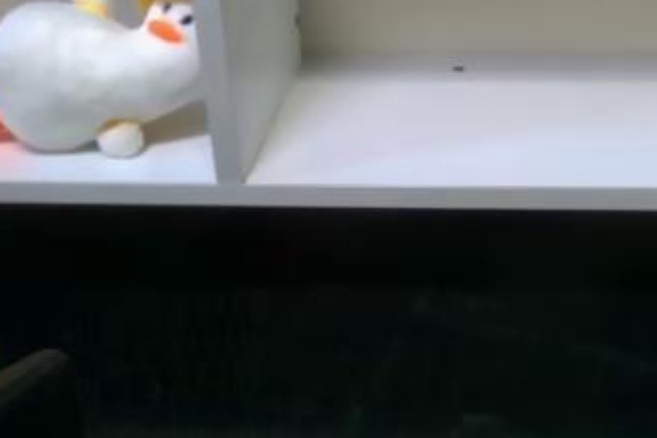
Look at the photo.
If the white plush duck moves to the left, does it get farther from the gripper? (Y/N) Y
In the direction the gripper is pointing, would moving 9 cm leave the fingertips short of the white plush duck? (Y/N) Y
